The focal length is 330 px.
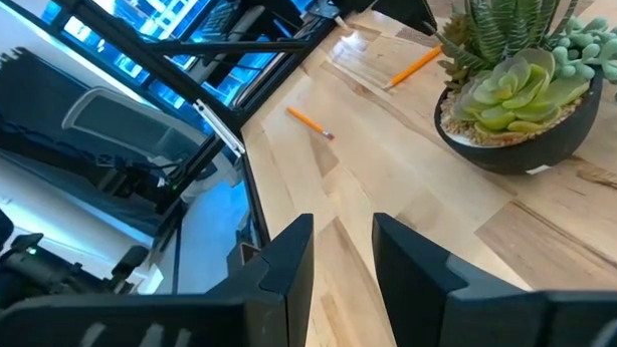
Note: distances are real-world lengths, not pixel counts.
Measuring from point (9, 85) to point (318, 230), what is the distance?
3629mm

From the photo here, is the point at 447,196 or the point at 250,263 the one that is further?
the point at 447,196

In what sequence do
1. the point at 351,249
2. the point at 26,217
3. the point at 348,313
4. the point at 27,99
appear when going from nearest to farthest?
the point at 348,313 < the point at 351,249 < the point at 26,217 < the point at 27,99

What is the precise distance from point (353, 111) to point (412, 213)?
204mm

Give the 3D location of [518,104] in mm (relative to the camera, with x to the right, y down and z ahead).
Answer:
(124, -41, 189)

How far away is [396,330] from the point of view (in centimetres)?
8.5

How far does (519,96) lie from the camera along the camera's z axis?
0.628 ft

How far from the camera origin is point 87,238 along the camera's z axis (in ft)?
9.170

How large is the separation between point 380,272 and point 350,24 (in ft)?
2.042

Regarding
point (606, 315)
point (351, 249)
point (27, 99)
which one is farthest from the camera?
point (27, 99)

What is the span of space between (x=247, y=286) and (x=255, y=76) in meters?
0.773

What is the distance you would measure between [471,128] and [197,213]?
9.758 ft

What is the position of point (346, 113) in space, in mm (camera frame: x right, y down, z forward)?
(54, -85, 463)

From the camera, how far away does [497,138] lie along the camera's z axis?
19.9 centimetres

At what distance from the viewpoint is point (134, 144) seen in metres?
1.676

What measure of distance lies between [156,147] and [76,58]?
7.955 ft

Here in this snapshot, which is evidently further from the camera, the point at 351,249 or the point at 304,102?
the point at 304,102

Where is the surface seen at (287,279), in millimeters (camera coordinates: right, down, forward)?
(-4, 21, 63)

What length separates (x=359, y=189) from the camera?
360 mm

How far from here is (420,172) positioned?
31.2 centimetres

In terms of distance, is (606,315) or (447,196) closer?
(606,315)

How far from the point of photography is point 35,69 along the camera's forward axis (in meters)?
2.987

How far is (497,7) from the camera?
0.662ft
